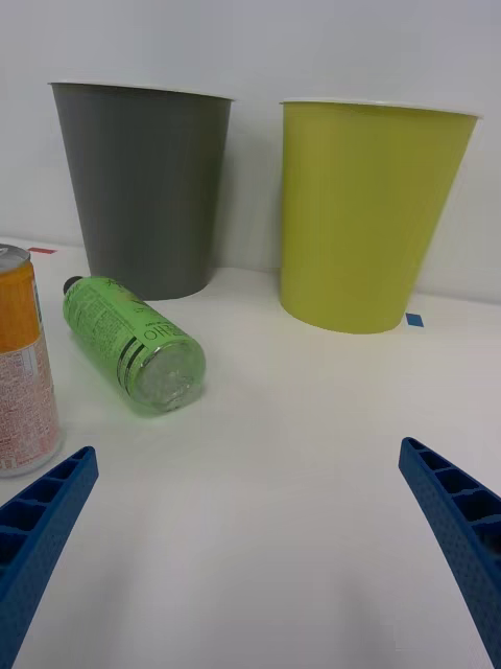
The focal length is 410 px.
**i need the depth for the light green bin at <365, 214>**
~16 inches

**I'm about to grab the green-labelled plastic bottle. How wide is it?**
~3 inches

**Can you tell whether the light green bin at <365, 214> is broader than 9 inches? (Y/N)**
N

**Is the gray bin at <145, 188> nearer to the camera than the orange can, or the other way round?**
the orange can

